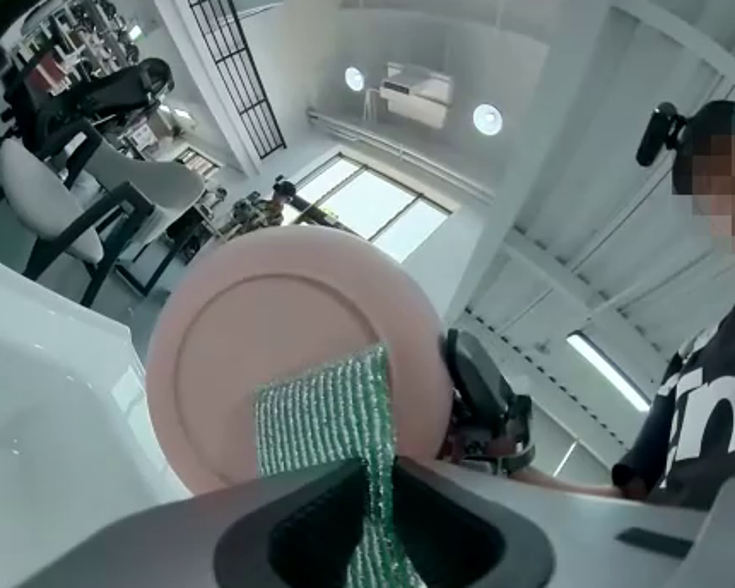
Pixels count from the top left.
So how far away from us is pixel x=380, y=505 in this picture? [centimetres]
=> approximately 8.7cm
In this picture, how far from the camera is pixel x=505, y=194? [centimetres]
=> approximately 168.0cm
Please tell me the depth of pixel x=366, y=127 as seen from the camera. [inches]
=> approximately 212.5in
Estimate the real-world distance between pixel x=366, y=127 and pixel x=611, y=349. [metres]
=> approximately 5.993m
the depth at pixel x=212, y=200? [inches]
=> approximately 209.6in
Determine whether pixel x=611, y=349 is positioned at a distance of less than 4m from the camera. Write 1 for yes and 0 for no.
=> 1
